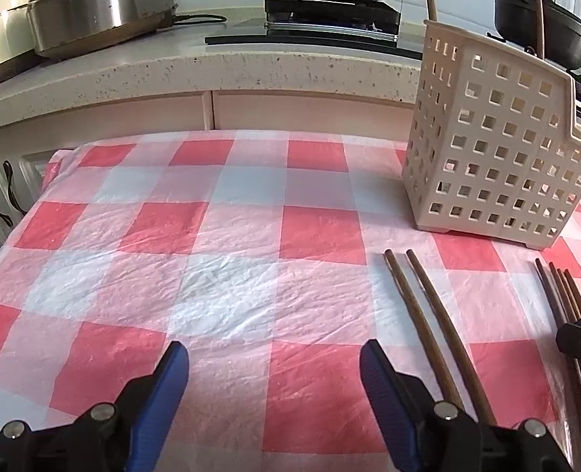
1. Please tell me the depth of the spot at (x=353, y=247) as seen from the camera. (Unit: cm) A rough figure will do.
22 centimeters.
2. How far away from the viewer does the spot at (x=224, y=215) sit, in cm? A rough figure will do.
24 centimeters.
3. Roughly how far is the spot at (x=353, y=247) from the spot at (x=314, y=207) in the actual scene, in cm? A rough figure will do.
5 centimeters.
